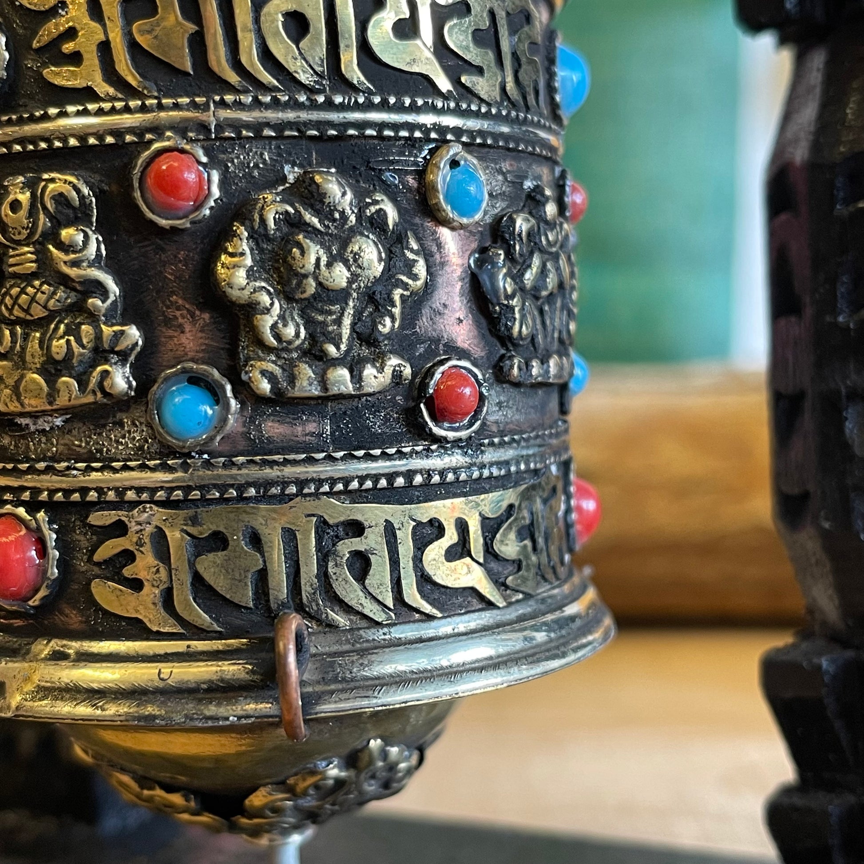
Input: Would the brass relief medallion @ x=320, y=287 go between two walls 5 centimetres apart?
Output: yep
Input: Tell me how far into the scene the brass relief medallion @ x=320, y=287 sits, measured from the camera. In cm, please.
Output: 14.4
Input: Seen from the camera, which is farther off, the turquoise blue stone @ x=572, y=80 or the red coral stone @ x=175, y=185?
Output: turquoise blue stone
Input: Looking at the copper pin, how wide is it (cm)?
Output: 0.2
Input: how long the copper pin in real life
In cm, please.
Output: 1.1
